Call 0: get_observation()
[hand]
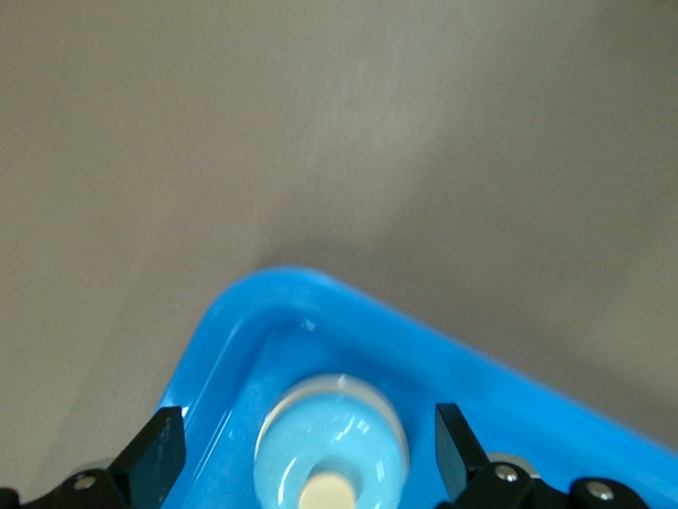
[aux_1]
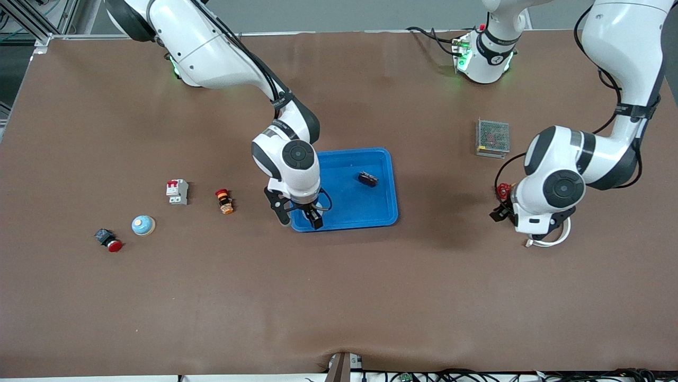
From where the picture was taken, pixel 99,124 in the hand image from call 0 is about 19.2 centimetres away.
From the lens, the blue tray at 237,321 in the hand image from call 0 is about 15.8 centimetres away.
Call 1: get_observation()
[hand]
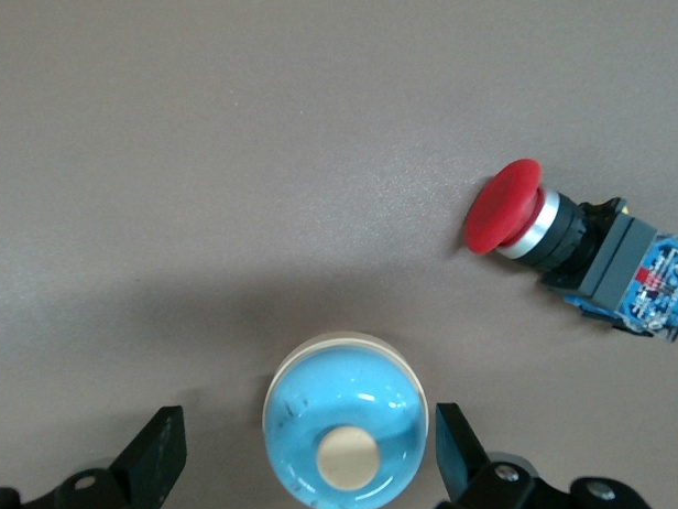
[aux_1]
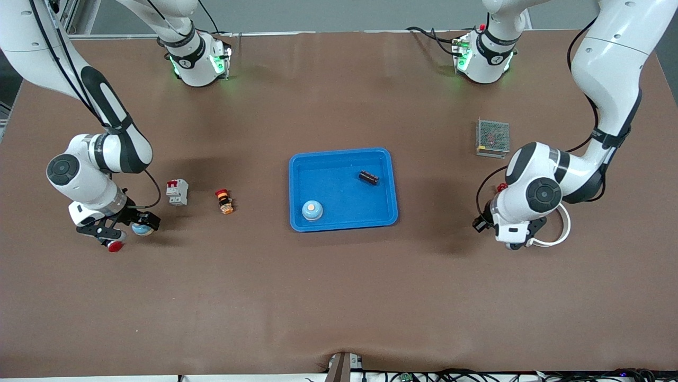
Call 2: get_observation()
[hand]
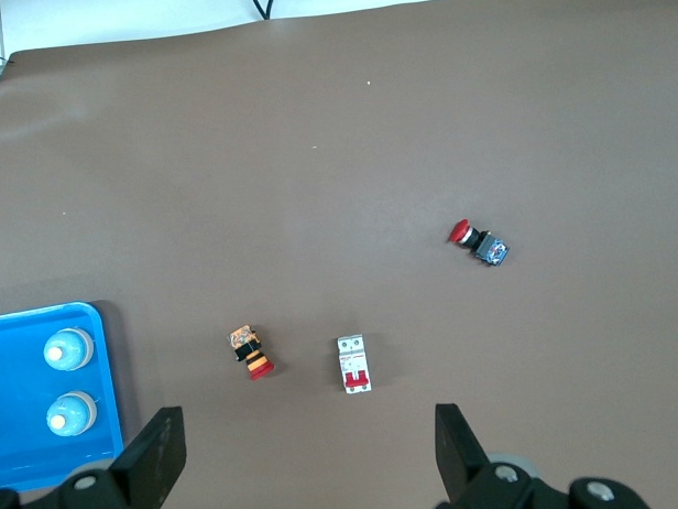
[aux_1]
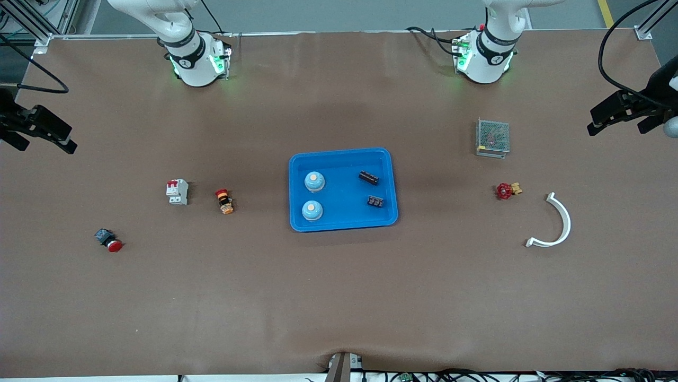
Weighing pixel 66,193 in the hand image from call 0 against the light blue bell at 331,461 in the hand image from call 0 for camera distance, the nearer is the light blue bell at 331,461 in the hand image from call 0.
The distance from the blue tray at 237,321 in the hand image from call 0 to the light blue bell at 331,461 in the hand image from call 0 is 6.0 centimetres.
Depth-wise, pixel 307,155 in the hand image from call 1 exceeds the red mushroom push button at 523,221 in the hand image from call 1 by 2.9 centimetres.
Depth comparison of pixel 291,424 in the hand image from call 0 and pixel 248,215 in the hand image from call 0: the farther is pixel 248,215 in the hand image from call 0.
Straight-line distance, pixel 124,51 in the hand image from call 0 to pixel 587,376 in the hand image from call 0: 25.5 centimetres.
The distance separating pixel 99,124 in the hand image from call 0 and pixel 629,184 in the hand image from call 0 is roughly 23.9 centimetres.
